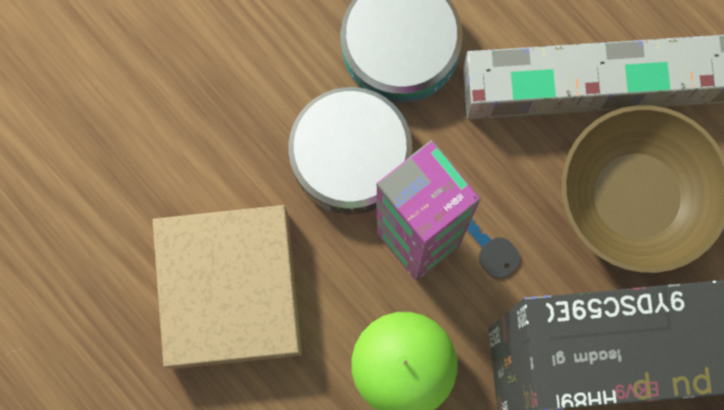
Input: Let me know the depth of the box at pixel (424,209). [millimetres] Number only.
Output: 672
Input: Find the distance between the box at pixel (424,209) and the bowl at pixel (645,189). [millimetres] Number only.
Output: 252
Input: Estimate the distance from the camera to the can at pixel (347,148). [millimetres] Number only.
Output: 839
Input: Compute the depth of the bowl at pixel (645,189) in camera coordinates. [millimetres] Number only.
Output: 862
